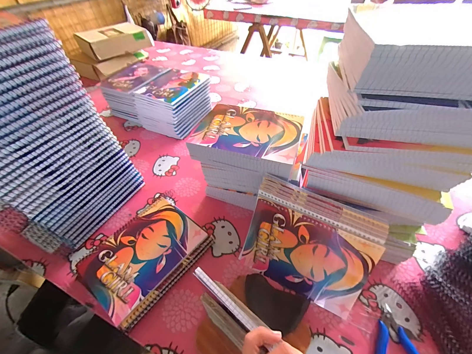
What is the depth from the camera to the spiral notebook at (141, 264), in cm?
41.6
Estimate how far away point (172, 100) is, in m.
0.656
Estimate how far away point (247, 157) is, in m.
0.413
